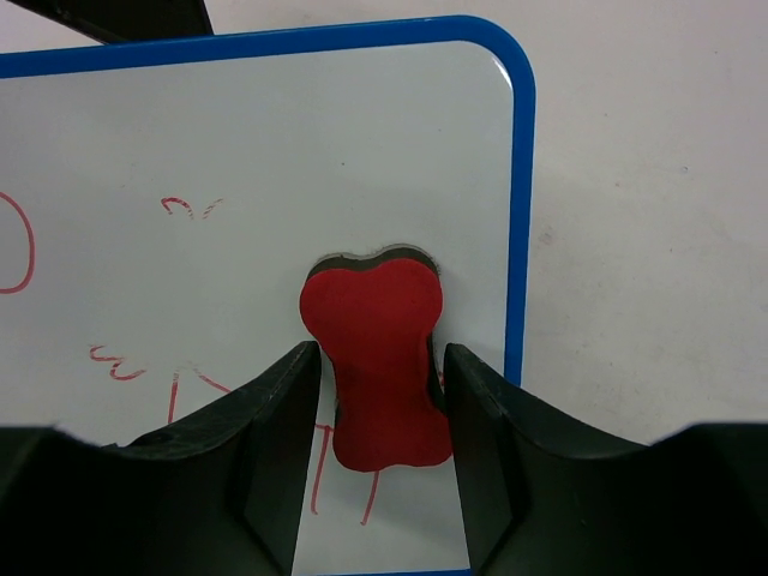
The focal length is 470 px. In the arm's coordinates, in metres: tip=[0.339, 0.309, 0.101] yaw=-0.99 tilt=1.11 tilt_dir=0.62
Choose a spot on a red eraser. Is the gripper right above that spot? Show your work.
Red eraser: pixel (372, 309)
Where the gripper would land: (372, 345)
Offset right in the image ≈ 0.001 m
Offset up in the image ≈ 0.007 m
Image right, in the arm's axes = (cos(yaw), sin(yaw)) = (cos(-0.99), sin(-0.99)) = (0.549, -0.836)
Image up, in the arm's axes = (-sin(yaw), cos(yaw)) = (0.836, 0.549)
Move = offset right * image right + offset up * image up = 0.001 * (0.549, -0.836) + 0.007 * (0.836, 0.549) = (0.006, 0.003) m
Goal = tip + move = (0.339, 0.309) + (0.006, 0.003) = (0.345, 0.312) m
Distance to move = sqrt(0.006^2 + 0.003^2) = 0.007 m
Lined up (within 0.02 m)? 0.007 < 0.02, so yes
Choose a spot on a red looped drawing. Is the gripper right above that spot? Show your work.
Red looped drawing: pixel (169, 201)
Where the gripper would land: (372, 345)
Offset right in the image ≈ -0.055 m
Offset up in the image ≈ 0.038 m
Image right, in the arm's axes = (cos(yaw), sin(yaw)) = (cos(-0.99), sin(-0.99)) = (0.549, -0.836)
Image up, in the arm's axes = (-sin(yaw), cos(yaw)) = (0.836, 0.549)
Move = offset right * image right + offset up * image up = -0.055 * (0.549, -0.836) + 0.038 * (0.836, 0.549) = (0.002, 0.067) m
Goal = tip + move = (0.339, 0.309) + (0.002, 0.067) = (0.341, 0.376) m
Distance to move = sqrt(0.002^2 + 0.067^2) = 0.067 m
Lined up (within 0.02 m)? 0.067 >= 0.02, so no
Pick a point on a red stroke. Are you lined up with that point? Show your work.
Red stroke: pixel (19, 287)
Where the gripper would land: (372, 345)
Offset right in the image ≈ -0.110 m
Offset up in the image ≈ 0.017 m
Image right, in the arm's axes = (cos(yaw), sin(yaw)) = (cos(-0.99), sin(-0.99)) = (0.549, -0.836)
Image up, in the arm's axes = (-sin(yaw), cos(yaw)) = (0.836, 0.549)
Move = offset right * image right + offset up * image up = -0.110 * (0.549, -0.836) + 0.017 * (0.836, 0.549) = (-0.046, 0.101) m
Goal = tip + move = (0.339, 0.309) + (-0.046, 0.101) = (0.293, 0.410) m
Distance to move = sqrt((-0.046)^2 + 0.101^2) = 0.111 m
Lined up (within 0.02 m)? 0.111 >= 0.02, so no
